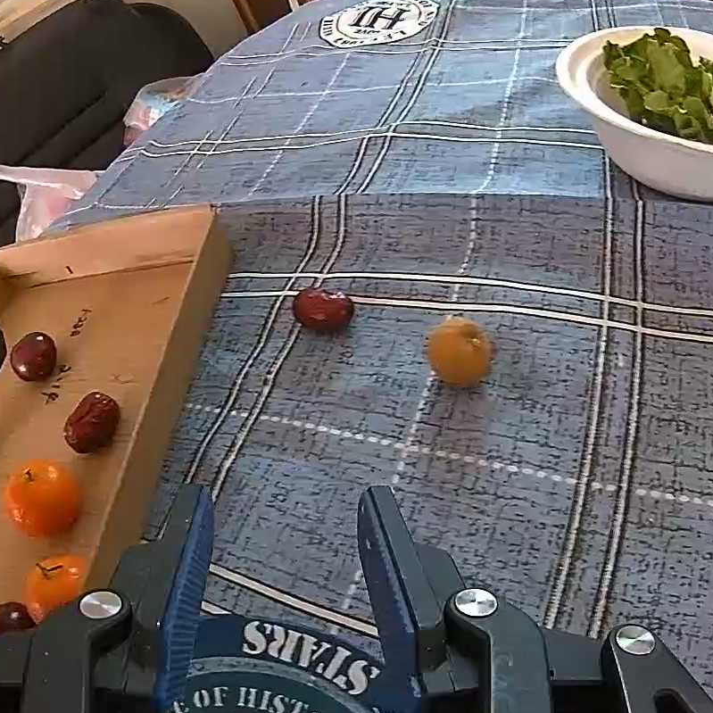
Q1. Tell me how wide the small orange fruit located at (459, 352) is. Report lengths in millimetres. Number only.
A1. 27

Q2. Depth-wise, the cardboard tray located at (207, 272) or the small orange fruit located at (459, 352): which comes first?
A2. small orange fruit

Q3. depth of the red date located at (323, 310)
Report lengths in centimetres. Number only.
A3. 24.6

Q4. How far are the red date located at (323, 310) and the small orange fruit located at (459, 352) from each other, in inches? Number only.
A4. 2.7

